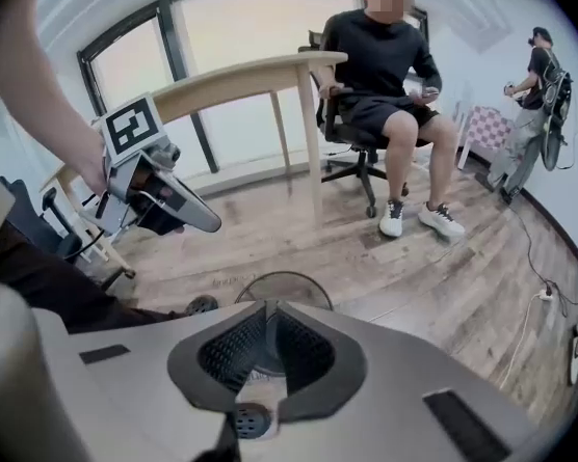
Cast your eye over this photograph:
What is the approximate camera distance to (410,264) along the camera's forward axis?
64.7 cm

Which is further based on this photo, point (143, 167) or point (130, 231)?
point (130, 231)

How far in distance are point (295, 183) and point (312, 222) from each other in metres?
0.474

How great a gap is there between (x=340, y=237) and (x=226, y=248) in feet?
2.002

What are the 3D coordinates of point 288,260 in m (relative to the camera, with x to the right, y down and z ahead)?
(-0.002, 0.137, 0.732)

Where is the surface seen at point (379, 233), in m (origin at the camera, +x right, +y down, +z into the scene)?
(0.490, 0.012, 0.797)

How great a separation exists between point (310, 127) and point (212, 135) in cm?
115.6

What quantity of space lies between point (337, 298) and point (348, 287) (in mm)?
71

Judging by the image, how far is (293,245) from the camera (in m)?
0.790

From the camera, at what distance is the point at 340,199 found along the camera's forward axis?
3.359 feet

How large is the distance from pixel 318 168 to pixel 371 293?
55.7 cm

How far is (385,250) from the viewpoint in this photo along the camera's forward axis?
71.5cm

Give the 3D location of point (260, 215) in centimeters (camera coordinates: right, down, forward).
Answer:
(-18.1, -9.9, 98.1)

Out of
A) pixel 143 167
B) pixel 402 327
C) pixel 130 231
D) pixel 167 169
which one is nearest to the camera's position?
pixel 143 167

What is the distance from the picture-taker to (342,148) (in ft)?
4.761

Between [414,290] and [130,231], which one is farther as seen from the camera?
[130,231]

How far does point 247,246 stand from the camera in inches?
31.86

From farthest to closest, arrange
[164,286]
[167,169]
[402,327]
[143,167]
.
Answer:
[164,286] → [402,327] → [167,169] → [143,167]

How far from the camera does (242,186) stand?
1270mm

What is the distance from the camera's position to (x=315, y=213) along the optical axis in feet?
2.653

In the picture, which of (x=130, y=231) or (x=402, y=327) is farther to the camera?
(x=130, y=231)

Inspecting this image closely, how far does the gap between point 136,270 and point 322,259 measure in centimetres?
111.9

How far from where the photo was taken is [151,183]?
0.407 feet
